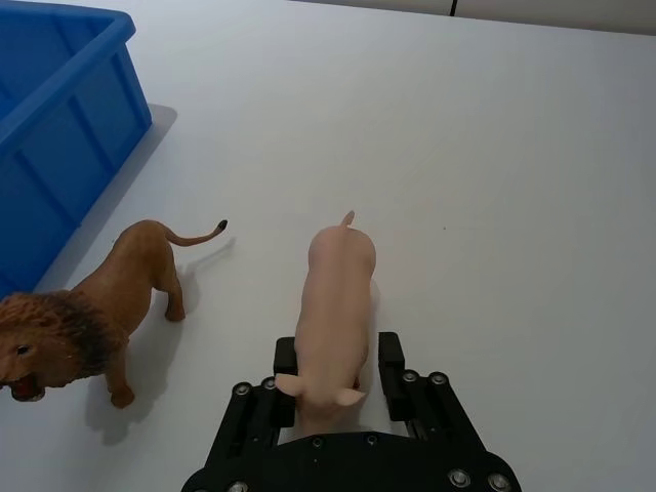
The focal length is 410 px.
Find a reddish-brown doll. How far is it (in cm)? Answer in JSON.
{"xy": [113, 296], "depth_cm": 15.0}
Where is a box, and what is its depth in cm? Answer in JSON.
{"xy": [60, 124], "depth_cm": 20.5}
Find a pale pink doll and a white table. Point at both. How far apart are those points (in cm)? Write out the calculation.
Pale pink doll: pixel (336, 292), depth ≈ 16.6 cm
White table: pixel (492, 153), depth ≈ 27.6 cm
Difference across the image ≈ 13.8 cm
Depth difference = 27.6 − 16.6 = 11.0 cm
Total distance = √(difference across the image² + depth difference²) = √(13.8² + 11.0²) = 17.6 cm
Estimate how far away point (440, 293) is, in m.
0.208
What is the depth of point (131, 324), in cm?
15.8
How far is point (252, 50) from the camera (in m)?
0.363
